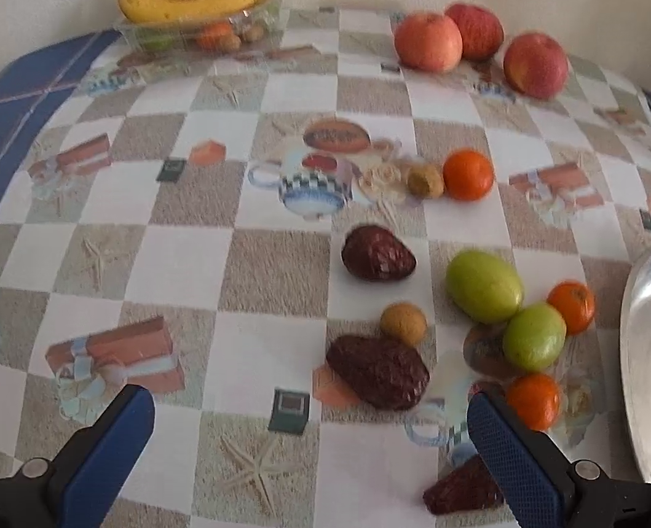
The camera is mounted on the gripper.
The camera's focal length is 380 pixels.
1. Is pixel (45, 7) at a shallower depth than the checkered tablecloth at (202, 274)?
No
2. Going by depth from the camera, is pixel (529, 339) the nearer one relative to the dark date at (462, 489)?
No
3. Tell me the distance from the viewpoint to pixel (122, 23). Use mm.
320 millimeters
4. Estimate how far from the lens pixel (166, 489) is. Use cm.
16.4 centimeters
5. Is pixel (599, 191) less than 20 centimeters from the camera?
No
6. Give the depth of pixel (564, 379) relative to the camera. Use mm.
202 millimeters
